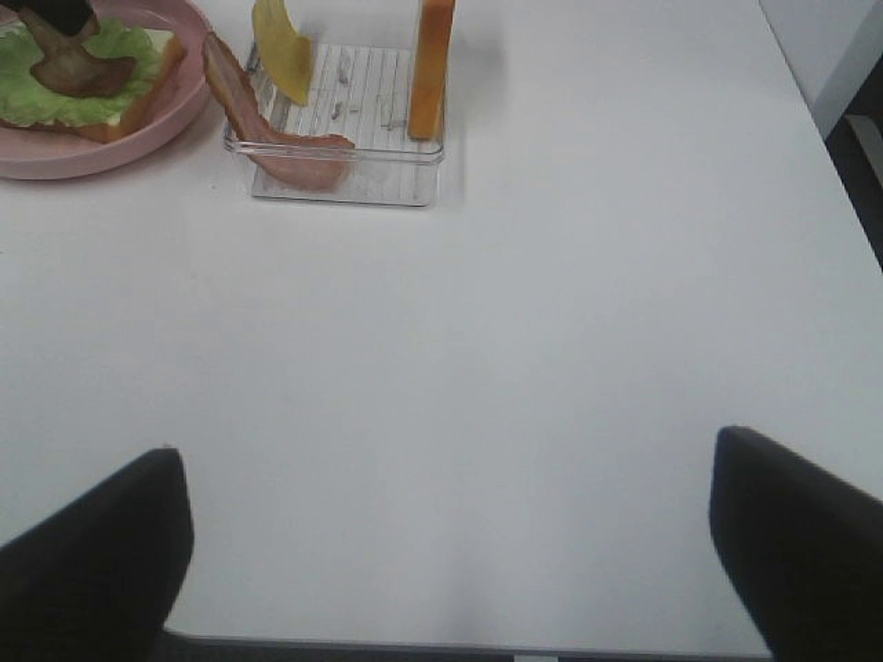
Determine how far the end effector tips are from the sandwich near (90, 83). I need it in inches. 17.3 inches.
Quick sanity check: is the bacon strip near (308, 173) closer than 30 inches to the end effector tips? Yes.
